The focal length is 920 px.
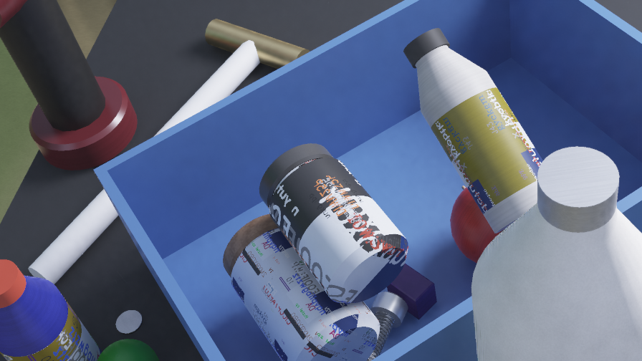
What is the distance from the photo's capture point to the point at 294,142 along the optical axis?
75.4 centimetres

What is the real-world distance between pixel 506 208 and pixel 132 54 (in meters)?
0.48

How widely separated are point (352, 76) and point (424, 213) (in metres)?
0.12

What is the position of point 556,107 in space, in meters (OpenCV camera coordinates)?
(0.201, -0.062, 0.788)

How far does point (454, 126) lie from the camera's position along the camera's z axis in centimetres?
61.2

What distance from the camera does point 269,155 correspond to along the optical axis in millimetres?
748

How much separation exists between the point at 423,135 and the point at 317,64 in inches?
5.19

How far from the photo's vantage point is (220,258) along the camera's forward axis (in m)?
0.75

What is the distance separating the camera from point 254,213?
0.77 m

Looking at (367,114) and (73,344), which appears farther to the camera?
(367,114)

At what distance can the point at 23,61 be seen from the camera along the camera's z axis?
76.5 centimetres

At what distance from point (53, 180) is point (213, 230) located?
0.18m

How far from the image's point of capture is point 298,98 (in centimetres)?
72.5

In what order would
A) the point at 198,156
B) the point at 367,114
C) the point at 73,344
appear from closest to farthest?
the point at 73,344, the point at 198,156, the point at 367,114

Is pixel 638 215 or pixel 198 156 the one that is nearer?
pixel 638 215

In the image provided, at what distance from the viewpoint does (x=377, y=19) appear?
722 millimetres

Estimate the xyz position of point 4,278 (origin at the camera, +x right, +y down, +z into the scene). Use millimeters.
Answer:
(-206, 64, 602)

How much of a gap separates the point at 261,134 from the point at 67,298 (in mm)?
209

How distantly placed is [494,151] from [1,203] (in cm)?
136.9

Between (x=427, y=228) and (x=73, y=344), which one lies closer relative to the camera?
(x=73, y=344)

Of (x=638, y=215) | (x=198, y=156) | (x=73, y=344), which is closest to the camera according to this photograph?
(x=638, y=215)

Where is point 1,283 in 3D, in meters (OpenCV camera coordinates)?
(-0.207, 0.067, 0.600)

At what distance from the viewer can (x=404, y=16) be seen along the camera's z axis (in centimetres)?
73.1
